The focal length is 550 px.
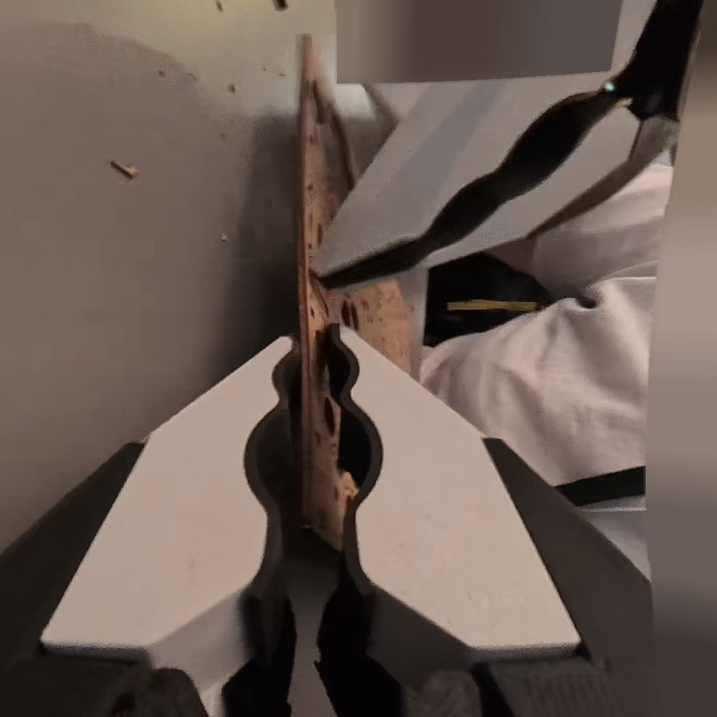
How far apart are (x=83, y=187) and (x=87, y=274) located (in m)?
0.019

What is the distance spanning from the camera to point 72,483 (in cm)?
10.3

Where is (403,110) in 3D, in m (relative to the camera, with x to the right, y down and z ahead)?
(0.011, -0.063, 0.145)

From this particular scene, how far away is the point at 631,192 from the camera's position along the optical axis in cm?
39.1

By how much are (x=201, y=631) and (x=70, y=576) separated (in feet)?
0.065

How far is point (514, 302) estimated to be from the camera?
48.5cm

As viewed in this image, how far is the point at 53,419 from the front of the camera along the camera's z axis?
0.330 feet

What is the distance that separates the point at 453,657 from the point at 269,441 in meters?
0.049

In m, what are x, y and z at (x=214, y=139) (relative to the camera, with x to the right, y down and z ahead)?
(-0.043, -0.065, 0.164)

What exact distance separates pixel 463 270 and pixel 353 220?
450mm

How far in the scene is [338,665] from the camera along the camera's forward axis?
19.5 cm

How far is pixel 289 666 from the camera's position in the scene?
0.171 meters

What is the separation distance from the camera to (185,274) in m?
0.144

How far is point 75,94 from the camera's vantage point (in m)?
0.116

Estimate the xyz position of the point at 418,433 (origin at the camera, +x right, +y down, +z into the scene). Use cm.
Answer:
(1.0, 1.3, 9.7)

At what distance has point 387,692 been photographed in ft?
0.631
